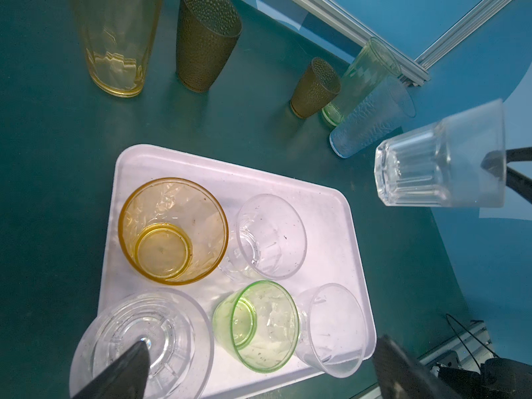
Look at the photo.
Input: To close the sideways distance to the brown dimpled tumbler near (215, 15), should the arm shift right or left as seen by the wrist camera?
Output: left
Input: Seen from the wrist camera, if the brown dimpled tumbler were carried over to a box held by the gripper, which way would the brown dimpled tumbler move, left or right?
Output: right
